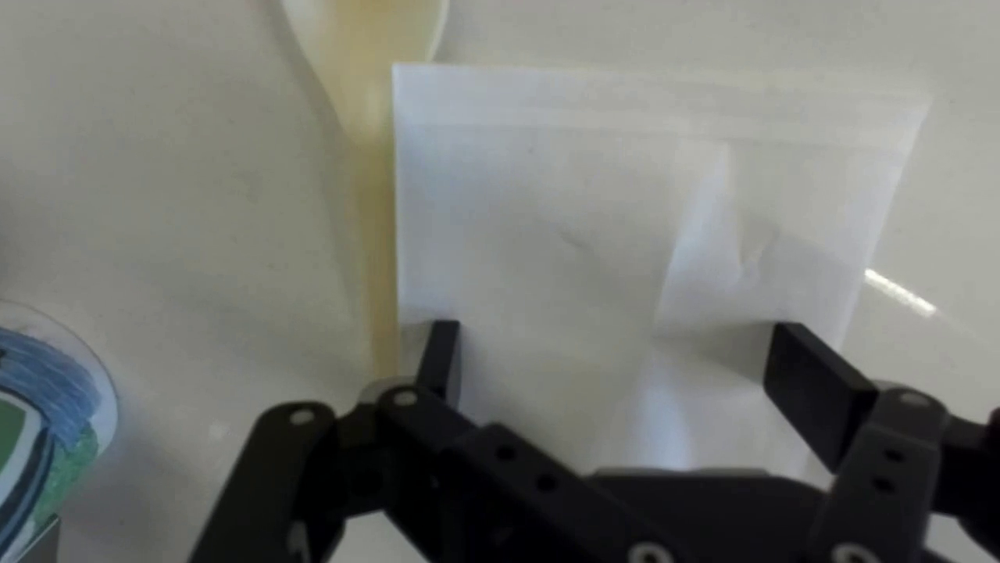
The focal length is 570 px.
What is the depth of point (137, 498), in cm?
18.6
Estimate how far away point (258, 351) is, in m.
0.165
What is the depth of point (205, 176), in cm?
14.6
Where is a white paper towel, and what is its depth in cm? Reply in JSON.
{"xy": [641, 212], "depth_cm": 14.4}
